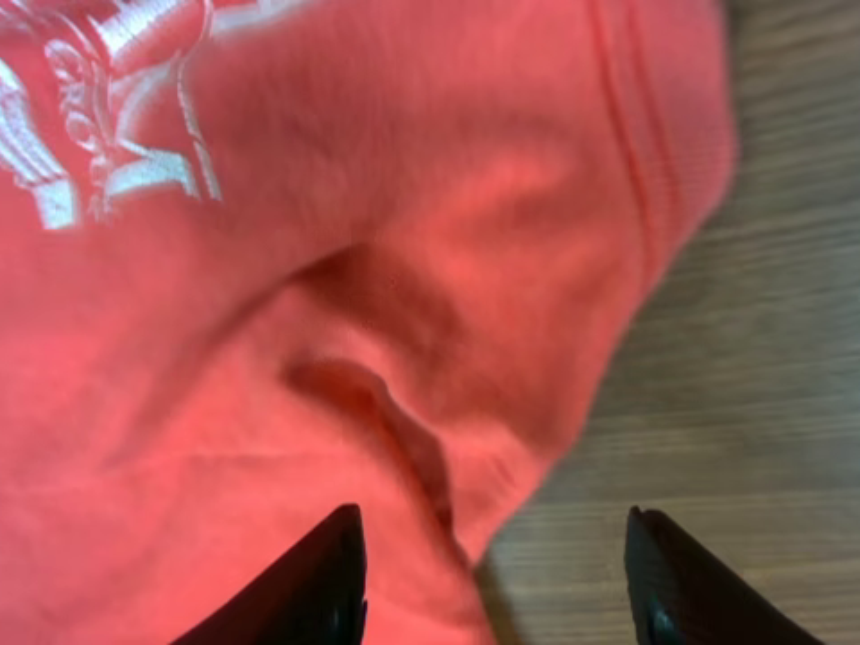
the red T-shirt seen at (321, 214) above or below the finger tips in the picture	Above.
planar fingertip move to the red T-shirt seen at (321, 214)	Left by 44 millimeters / up by 38 millimeters.
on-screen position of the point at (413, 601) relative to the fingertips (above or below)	Below.
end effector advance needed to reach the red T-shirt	62 millimeters.
